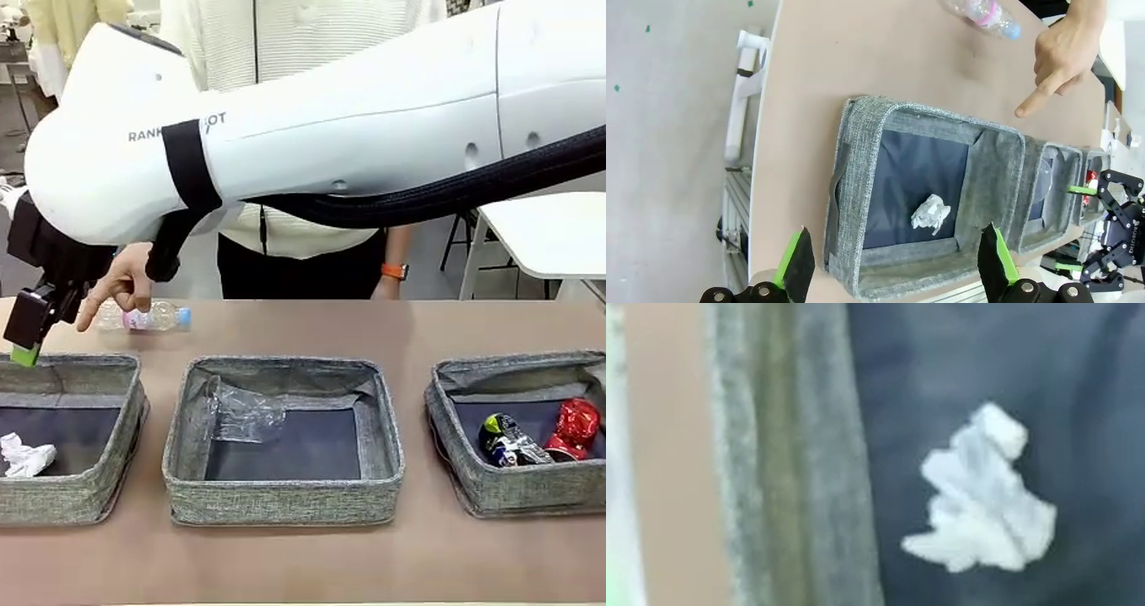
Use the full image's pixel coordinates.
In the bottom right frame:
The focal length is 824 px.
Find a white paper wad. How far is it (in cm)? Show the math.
Position in the image: (984, 494)
Opposite edges: (969, 569), (1009, 415)
Apparent size = √((1009 - 969)² + (569 - 415)²) = 159 px
True size ≈ 6.6 cm
Distance = focal length × true size / apparent size = 824 × 6.6 / 159 = 34.2 cm
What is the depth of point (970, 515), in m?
0.336
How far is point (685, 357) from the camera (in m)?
0.378
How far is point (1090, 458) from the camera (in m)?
0.342
